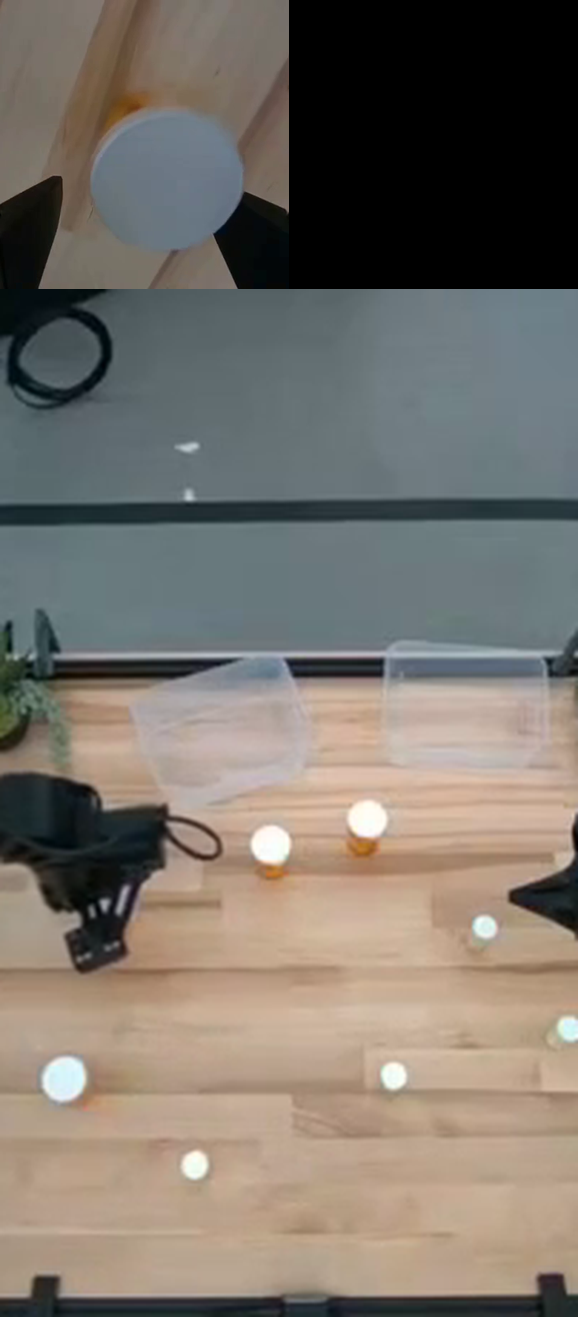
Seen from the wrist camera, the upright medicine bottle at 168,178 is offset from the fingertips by 0.6 cm to the right.
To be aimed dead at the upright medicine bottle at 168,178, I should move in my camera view up.
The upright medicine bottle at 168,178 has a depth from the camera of 7.8 cm.
